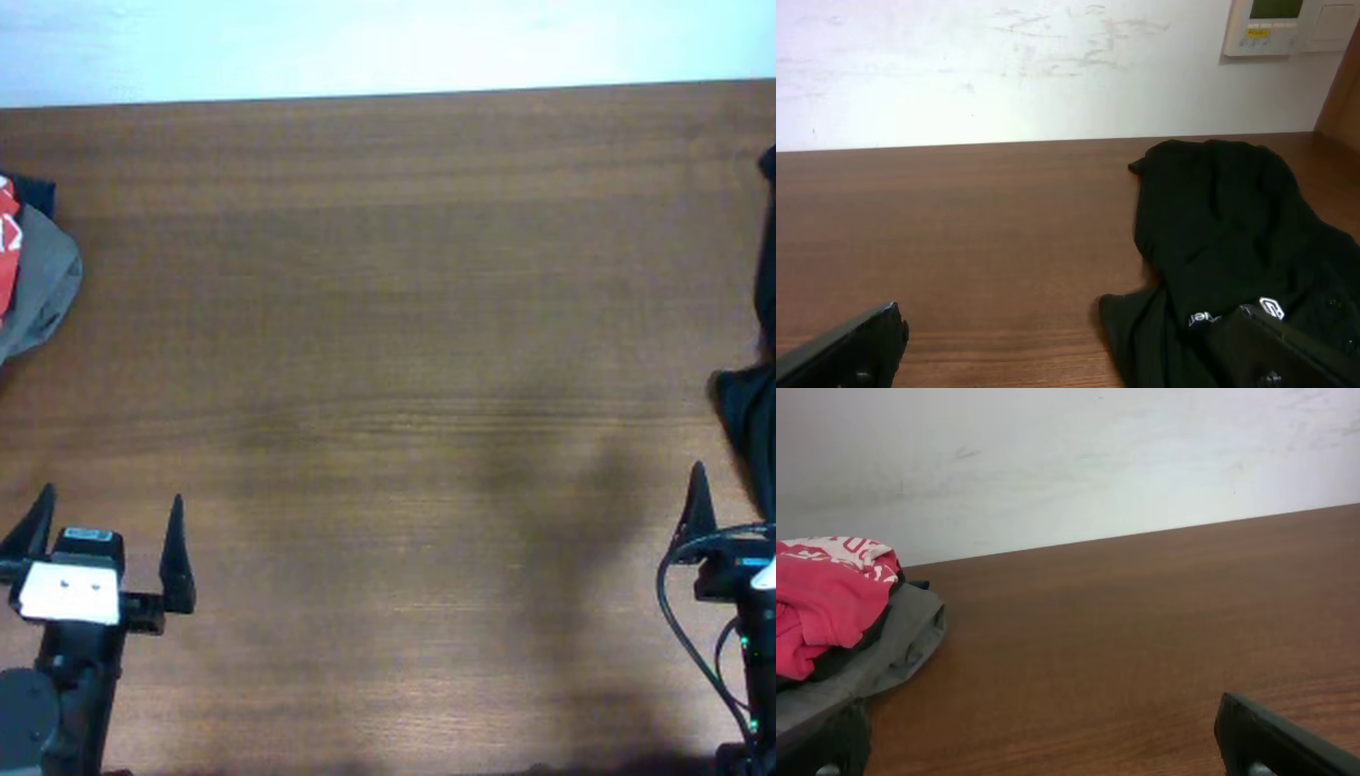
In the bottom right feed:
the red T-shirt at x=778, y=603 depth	29.1 cm
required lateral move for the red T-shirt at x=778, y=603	left
